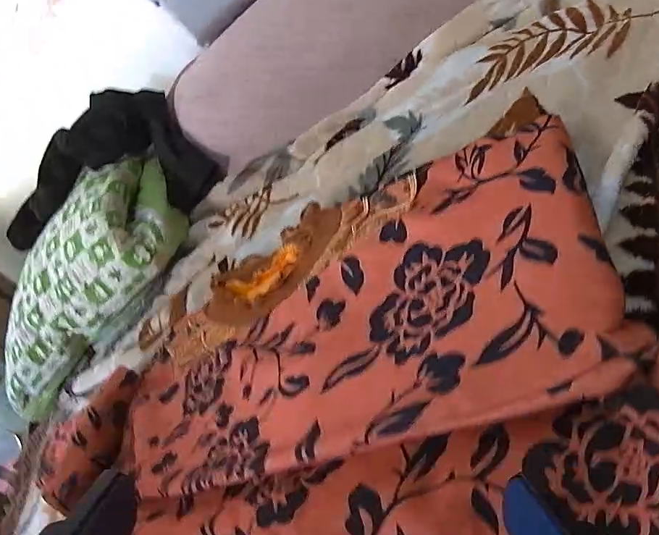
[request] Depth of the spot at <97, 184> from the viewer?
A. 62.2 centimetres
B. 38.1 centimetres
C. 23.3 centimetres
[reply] A
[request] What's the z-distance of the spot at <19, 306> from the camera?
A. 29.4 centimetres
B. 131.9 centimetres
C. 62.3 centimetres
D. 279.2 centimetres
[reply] C
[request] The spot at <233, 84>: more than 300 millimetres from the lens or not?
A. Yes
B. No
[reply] A
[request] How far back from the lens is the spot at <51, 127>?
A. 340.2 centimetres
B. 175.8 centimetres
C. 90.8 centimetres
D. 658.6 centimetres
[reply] C
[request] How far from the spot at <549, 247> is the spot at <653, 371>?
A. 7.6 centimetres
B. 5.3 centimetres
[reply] A
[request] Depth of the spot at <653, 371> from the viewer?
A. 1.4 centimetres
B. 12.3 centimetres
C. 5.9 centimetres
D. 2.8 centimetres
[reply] B
